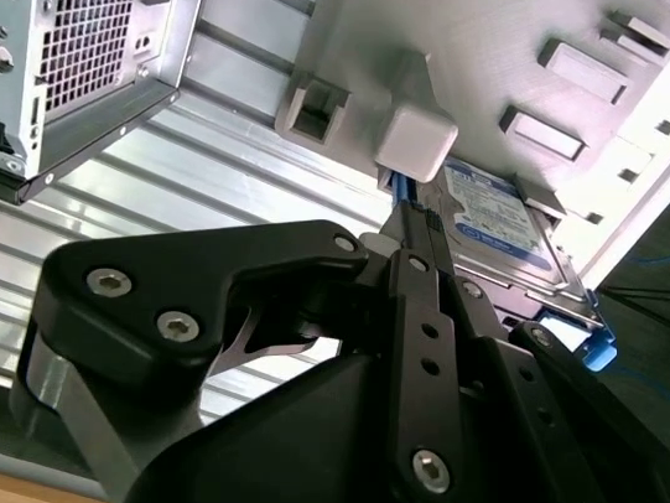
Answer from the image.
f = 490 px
Where along the depth axis is the rectangular socket near column 565, row 60, counting from the camera, in inches? Return JSON.
=> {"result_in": 11.8}
Measure longest side of the rectangular socket near column 565, row 60. I need it in inches. Return JSON.
=> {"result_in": 2.3}
